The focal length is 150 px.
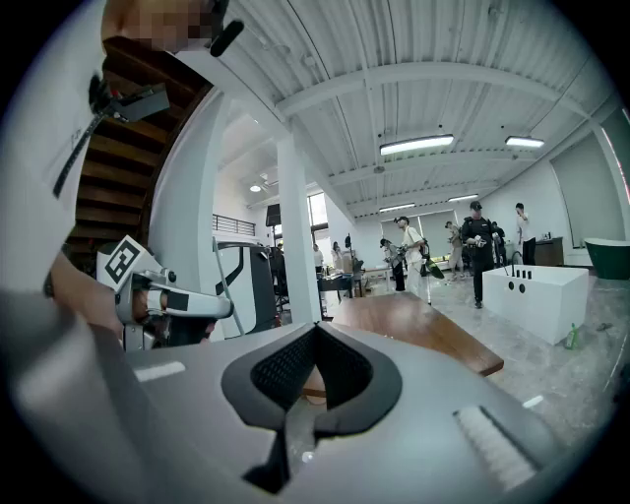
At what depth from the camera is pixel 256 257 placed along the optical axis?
1.406m

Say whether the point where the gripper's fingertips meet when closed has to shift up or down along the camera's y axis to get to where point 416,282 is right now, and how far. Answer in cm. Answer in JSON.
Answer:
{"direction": "down", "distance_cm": 50.5}

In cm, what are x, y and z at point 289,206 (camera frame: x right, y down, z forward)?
(-27.5, -43.9, 148.9)

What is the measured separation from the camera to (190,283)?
0.704 meters

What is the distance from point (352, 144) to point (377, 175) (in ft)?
3.096

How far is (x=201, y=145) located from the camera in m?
0.811

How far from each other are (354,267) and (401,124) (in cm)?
278.9

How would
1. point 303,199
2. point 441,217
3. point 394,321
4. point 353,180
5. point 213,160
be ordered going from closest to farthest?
point 394,321 < point 213,160 < point 303,199 < point 353,180 < point 441,217

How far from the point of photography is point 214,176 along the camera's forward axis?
836 millimetres

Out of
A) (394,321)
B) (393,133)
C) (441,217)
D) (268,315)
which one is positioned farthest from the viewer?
(441,217)

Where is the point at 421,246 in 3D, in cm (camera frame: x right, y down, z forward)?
(175.0, -3.3, 216.6)

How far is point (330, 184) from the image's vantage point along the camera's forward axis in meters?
3.034

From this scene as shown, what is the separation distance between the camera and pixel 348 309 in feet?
3.209

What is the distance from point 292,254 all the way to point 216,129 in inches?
50.21

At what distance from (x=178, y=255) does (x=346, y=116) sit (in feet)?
7.706

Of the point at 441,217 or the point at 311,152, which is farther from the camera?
the point at 441,217

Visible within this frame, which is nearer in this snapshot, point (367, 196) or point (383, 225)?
point (367, 196)

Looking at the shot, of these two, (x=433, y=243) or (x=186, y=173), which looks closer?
(x=186, y=173)

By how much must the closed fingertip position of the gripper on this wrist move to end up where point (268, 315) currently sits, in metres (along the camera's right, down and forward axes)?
(-0.472, 0.614, 1.258)

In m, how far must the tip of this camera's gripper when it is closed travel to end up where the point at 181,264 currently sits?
1.051

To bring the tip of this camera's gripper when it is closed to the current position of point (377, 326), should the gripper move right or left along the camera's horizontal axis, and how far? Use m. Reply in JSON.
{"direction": "right", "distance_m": 0.311}

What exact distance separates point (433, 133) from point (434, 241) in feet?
12.136

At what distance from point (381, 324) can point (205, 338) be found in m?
0.761

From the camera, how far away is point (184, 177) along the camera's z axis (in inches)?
32.70

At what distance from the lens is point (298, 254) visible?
142.2 centimetres

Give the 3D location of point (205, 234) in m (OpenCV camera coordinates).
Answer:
(-0.654, -0.081, 0.752)

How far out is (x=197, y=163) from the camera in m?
0.794
